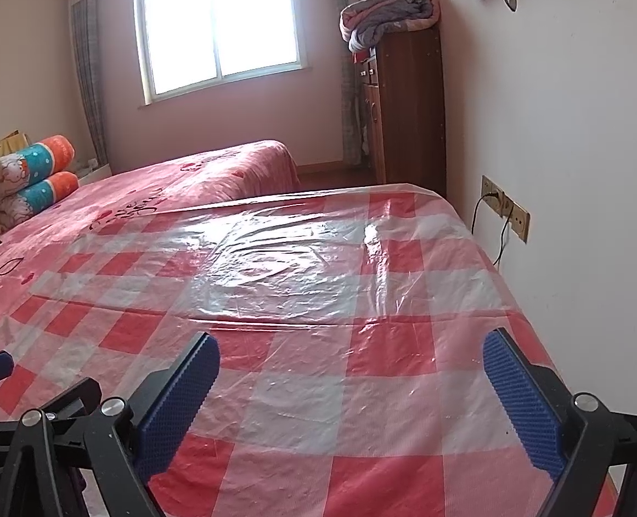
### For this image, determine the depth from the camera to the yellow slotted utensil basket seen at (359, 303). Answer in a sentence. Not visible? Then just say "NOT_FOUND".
NOT_FOUND

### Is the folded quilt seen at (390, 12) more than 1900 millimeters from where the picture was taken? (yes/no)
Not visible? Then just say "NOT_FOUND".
no

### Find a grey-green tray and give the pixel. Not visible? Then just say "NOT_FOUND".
NOT_FOUND

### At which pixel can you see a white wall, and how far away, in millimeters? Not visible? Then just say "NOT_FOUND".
(626, 206), 400 millimeters

